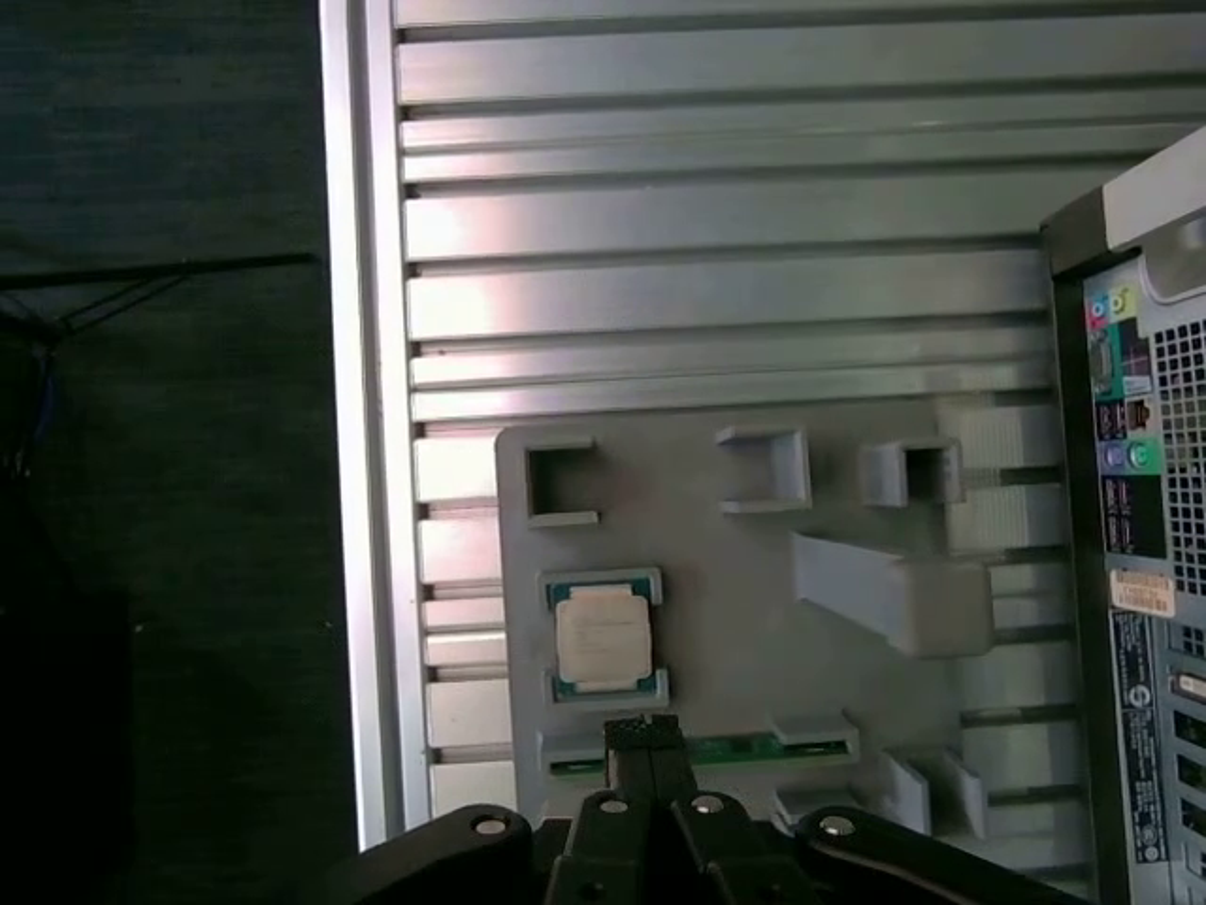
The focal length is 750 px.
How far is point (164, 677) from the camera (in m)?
1.181
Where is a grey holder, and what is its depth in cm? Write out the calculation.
Position in the image: (928, 604)
Opposite edges: (884, 638), (898, 555)
Size in pixels = sqrt((898 - 884)^2 + (638 - 555)^2) = 84 px
Physical size ≈ 2.7 cm
Depth = focal length * physical size / size in pixels = 750 * 2.7 / 84 = 24.1 cm
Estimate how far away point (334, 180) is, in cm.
37.1
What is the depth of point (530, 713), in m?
0.358
